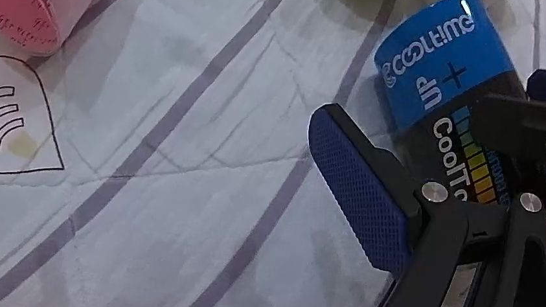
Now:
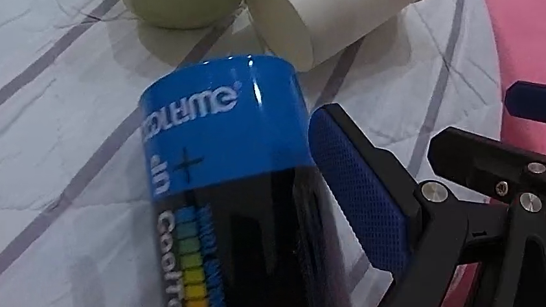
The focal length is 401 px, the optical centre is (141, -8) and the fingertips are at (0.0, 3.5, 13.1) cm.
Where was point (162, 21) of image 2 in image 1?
out of view
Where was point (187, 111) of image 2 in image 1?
[444, 35]
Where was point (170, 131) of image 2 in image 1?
[433, 53]
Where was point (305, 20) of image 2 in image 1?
out of view
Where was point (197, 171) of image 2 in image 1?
[464, 78]
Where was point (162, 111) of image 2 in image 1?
[422, 39]
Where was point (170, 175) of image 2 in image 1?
[440, 88]
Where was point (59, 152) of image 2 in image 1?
[301, 100]
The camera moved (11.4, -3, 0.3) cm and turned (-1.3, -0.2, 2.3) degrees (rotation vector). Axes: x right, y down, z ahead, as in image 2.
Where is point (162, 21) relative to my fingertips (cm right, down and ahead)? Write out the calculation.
In image 1: out of view, so can't triangulate
Estimated depth: about 20.3 cm
Right of the camera = (x - centre x) * depth / focal length = (162 - 141) * 20.3 / 401 = 1.1 cm
Down from the camera = (y - centre y) * depth / focal length = (21 - (-8)) * 20.3 / 401 = 1.5 cm
From the fingertips = (right, down, depth) - fingertips = (1.1, 1.5, 20.3) - (0.0, 3.5, 13.1) = (1.1, -2.0, 7.2) cm
Would closing now pinch that exact spot? no
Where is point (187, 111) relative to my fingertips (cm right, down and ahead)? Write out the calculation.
In image 1: (444, 35)
Lens distortion: too large to triangulate
Estimated depth: about 12.2 cm
Right of the camera = (x - centre x) * depth / focal length = (187 - 141) * 12.2 / 401 = 1.4 cm
Down from the camera = (y - centre y) * depth / focal length = (111 - (-8)) * 12.2 / 401 = 3.6 cm
From the fingertips = (right, down, depth) - fingertips = (1.4, 3.6, 12.2) - (0.0, 3.5, 13.1) = (1.4, 0.1, -0.9) cm
Would closing now pinch that exact spot? yes
